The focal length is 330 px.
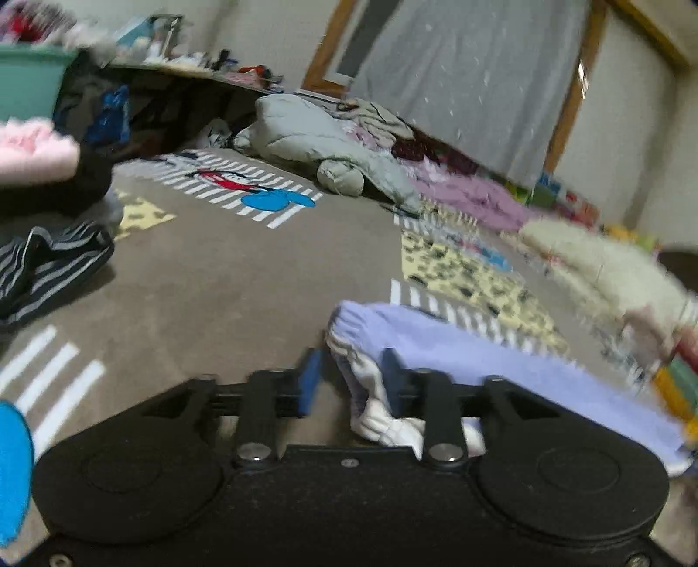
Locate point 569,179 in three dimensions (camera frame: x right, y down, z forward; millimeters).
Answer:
(1322, -610, 1577)

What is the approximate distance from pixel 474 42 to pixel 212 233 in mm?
1790

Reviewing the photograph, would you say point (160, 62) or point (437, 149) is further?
point (437, 149)

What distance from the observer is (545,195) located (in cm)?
162.1

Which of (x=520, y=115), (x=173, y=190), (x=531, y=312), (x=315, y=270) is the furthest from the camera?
(x=520, y=115)

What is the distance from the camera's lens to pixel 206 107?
1.597m

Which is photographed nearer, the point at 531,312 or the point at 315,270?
the point at 315,270

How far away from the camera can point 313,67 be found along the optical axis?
1.571 metres

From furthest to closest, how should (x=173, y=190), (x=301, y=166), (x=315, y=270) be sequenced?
(x=301, y=166) > (x=173, y=190) > (x=315, y=270)

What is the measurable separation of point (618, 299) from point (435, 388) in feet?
3.788

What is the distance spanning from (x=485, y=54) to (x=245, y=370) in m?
1.900

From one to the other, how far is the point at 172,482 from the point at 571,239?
1381mm

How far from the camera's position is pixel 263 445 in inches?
2.41

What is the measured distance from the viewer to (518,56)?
4.273 ft

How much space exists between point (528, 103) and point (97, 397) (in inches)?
77.82

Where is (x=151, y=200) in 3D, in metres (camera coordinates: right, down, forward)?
(-0.252, -0.101, 0.347)

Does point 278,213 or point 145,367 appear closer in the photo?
point 145,367

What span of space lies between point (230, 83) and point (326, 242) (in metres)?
1.172

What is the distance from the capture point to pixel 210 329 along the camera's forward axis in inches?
8.20

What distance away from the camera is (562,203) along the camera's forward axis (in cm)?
161.9

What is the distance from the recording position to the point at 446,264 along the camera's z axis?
557mm

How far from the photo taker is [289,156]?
72.0cm

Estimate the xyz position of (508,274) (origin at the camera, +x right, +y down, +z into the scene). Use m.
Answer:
(0.367, -0.015, 0.698)
